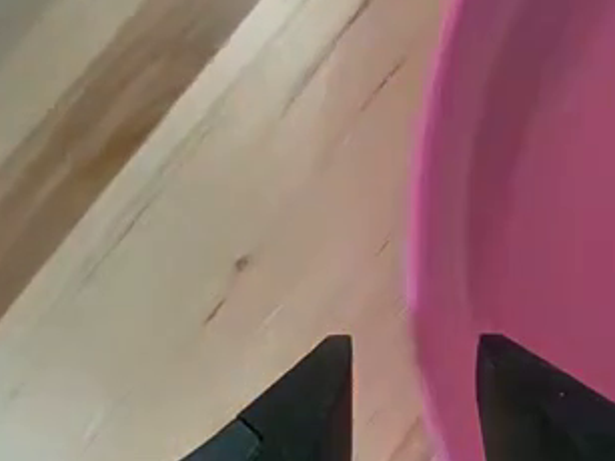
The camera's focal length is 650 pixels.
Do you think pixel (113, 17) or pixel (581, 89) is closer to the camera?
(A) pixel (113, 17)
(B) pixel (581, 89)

(A) pixel (113, 17)

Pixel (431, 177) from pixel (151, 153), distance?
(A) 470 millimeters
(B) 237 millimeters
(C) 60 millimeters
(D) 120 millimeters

(C) 60 millimeters

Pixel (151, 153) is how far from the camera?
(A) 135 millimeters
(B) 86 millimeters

(A) 135 millimeters

